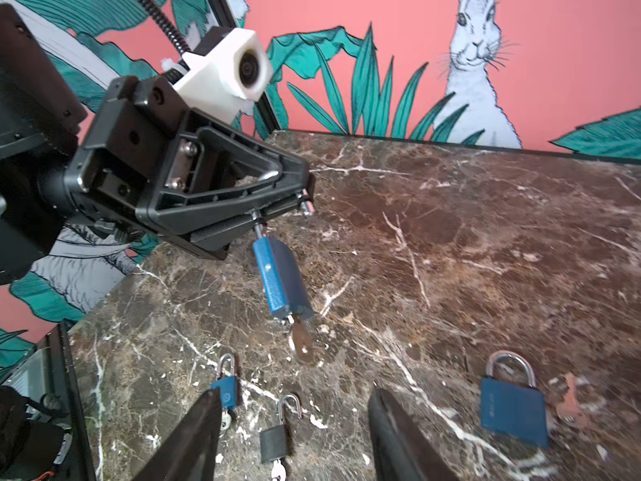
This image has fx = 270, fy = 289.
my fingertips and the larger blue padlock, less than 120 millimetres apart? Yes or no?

no

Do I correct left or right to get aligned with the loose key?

right

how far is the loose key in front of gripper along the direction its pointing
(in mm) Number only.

89

